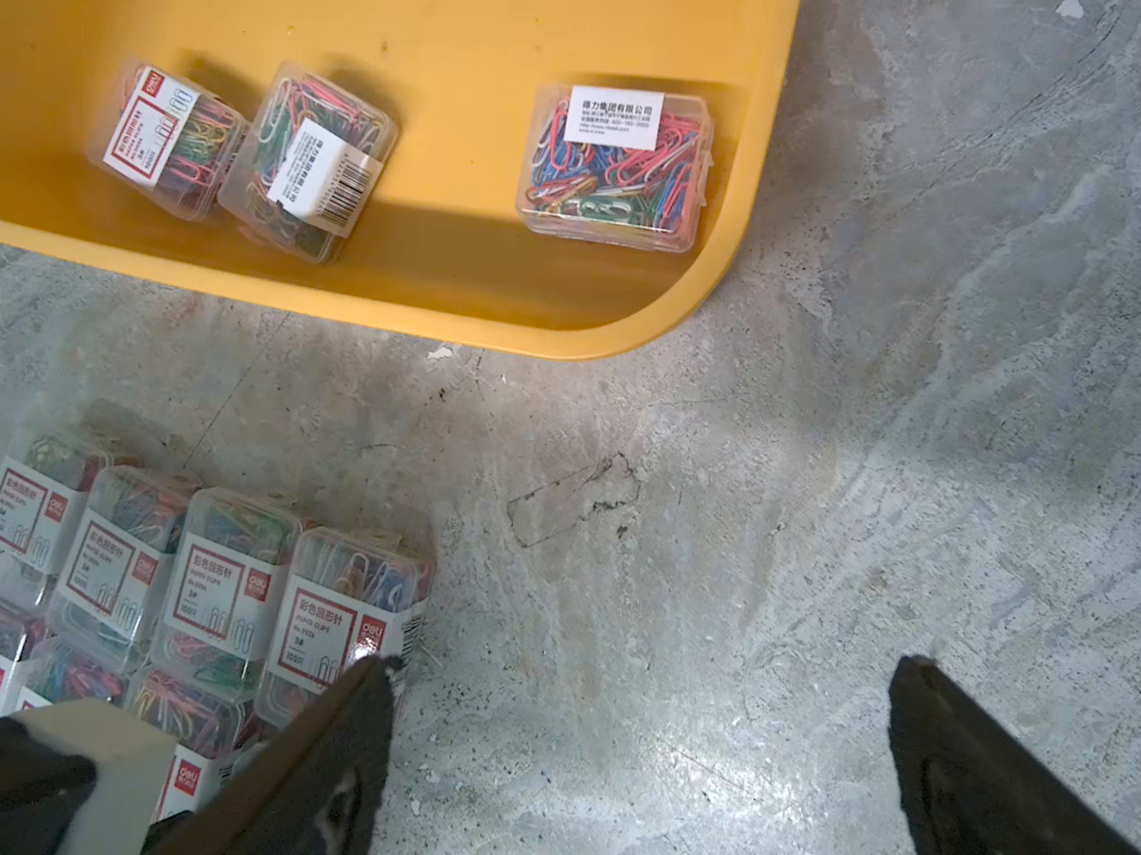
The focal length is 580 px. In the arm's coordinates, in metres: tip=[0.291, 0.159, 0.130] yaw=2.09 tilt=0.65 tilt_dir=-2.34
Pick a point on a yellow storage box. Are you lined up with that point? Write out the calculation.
Yellow storage box: pixel (330, 300)
Spot straight below the gripper: (705, 563)
Error right in the picture ≈ -0.109 m
Error up in the picture ≈ 0.081 m
Picture right, in the arm's axes = (cos(yaw), sin(yaw)) = (cos(2.09), sin(2.09)) = (-0.496, 0.868)
Picture up, in the arm's axes = (-sin(yaw), cos(yaw)) = (-0.868, -0.496)
Move = error right · picture right + error up · picture up = -0.109 · (-0.496, 0.868) + 0.081 · (-0.868, -0.496) = (-0.016, -0.135) m
Target = tip + move = (0.291, 0.159) + (-0.016, -0.135) = (0.275, 0.024) m
Distance to move = √((-0.016)² + (-0.135)²) = 0.136 m
Lined up (within 0.02 m)? 0.136 ≥ 0.02, so no
